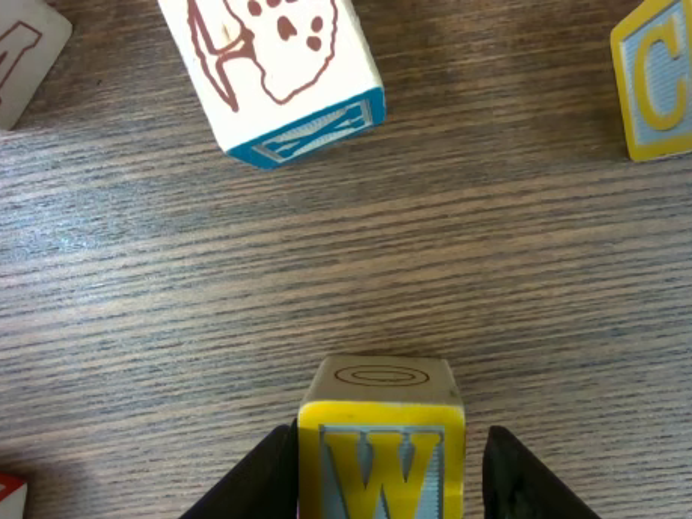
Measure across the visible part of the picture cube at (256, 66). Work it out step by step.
Actual span ~ 3.1 cm
Edge pixels: (196, 92), (359, 24)
Apparent span = sqrt((359 - 196)**2 + (92 - 24)**2) = 177 px
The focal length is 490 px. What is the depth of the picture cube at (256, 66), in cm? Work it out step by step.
Distance = focal length * actual span / apparent span = 490 * 3.1 / 177 = 8.6 cm
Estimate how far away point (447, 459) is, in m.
0.082
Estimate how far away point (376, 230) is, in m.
0.116
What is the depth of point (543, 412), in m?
0.120
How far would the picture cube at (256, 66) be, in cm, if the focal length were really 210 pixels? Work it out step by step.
Distance = focal length * actual span / apparent span = 210 * 3.1 / 177 = 3.7 cm
